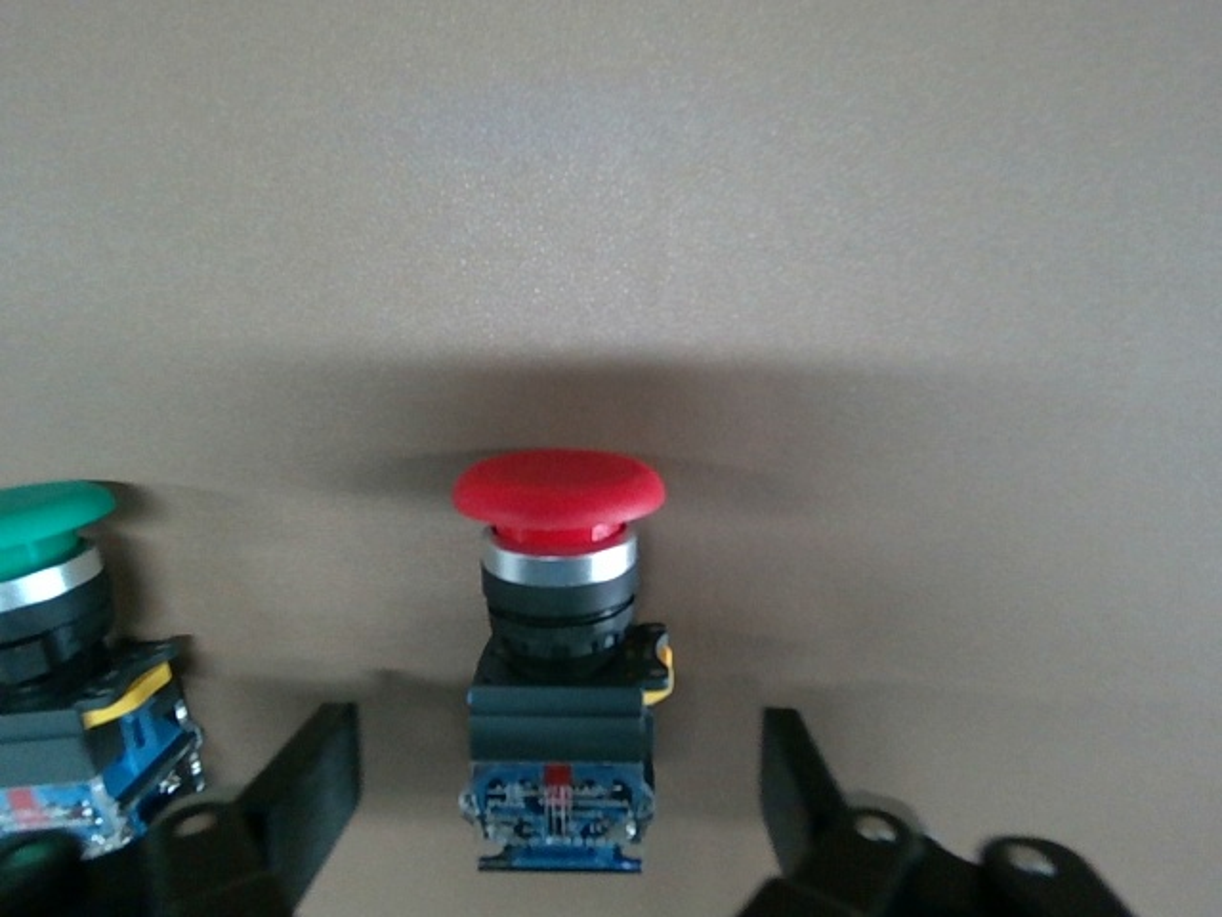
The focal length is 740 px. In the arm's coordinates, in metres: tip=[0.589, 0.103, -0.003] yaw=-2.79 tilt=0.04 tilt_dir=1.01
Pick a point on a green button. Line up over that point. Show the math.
Green button: at (41, 514)
Where the gripper would land: (567, 730)
Offset right in the image ≈ -0.096 m
Offset up in the image ≈ 0.054 m
Image right, in the arm's axes = (cos(yaw), sin(yaw)) = (cos(-2.79), sin(-2.79)) = (-0.939, -0.344)
Image up, in the arm's axes = (-sin(yaw), cos(yaw)) = (0.344, -0.939)
Move = offset right × image right + offset up × image up = -0.096 × (-0.939, -0.344) + 0.054 × (0.344, -0.939) = (0.109, -0.018) m
Target = tip + move = (0.589, 0.103) + (0.109, -0.018) = (0.698, 0.085) m
Distance to move = √(0.109² + (-0.018)²) = 0.110 m
Lined up to begin with (within 0.02 m)? 0.110 ≥ 0.02, so no
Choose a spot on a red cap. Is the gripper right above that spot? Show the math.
Red cap: at (548, 501)
Where the gripper would land: (567, 730)
Offset right in the image ≈ 0.001 m
Offset up in the image ≈ 0.057 m
Image right, in the arm's axes = (cos(yaw), sin(yaw)) = (cos(-2.79), sin(-2.79)) = (-0.939, -0.344)
Image up, in the arm's axes = (-sin(yaw), cos(yaw)) = (0.344, -0.939)
Move = offset right × image right + offset up × image up = 0.001 × (-0.939, -0.344) + 0.057 × (0.344, -0.939) = (0.019, -0.054) m
Target = tip + move = (0.589, 0.103) + (0.019, -0.054) = (0.608, 0.049) m
Distance to move = √(0.019² + (-0.054)²) = 0.057 m
Lined up (within 0.02 m)? 0.057 ≥ 0.02, so no
